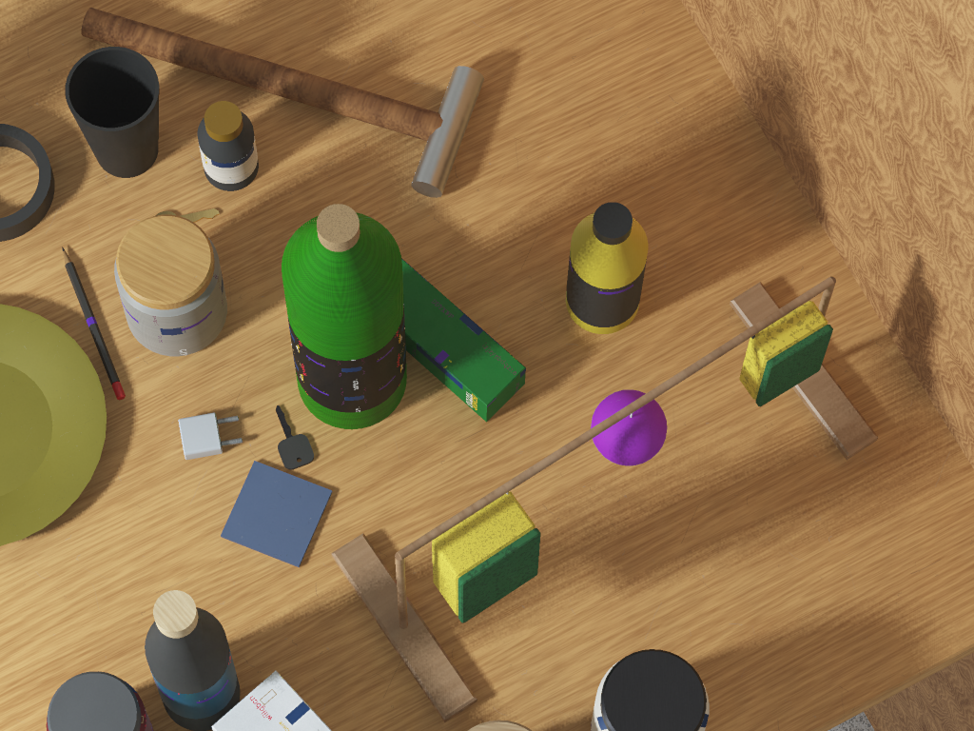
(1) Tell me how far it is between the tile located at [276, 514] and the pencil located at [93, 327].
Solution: 0.22 metres
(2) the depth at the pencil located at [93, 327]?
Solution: 2.36 metres
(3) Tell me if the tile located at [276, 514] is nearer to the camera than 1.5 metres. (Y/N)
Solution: N
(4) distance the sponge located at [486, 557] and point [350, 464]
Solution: 0.25 metres
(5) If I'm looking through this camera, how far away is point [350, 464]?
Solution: 2.33 metres
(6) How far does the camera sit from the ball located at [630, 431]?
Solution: 2.16 metres
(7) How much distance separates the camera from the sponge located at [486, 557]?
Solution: 2.12 metres
